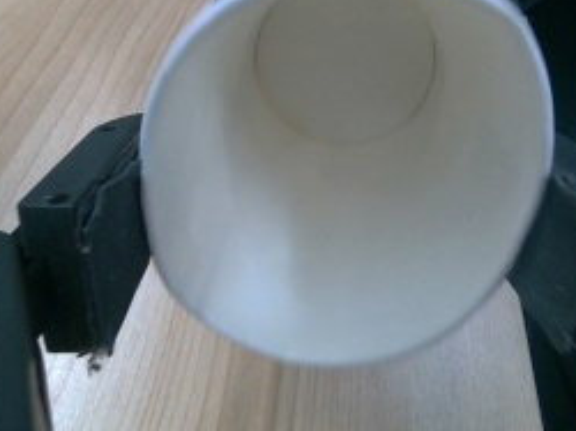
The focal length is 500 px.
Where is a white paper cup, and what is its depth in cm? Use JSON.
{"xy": [346, 125], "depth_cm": 13.4}
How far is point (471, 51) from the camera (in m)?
0.092
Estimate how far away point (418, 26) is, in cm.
11.4
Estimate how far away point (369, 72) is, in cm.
12.3
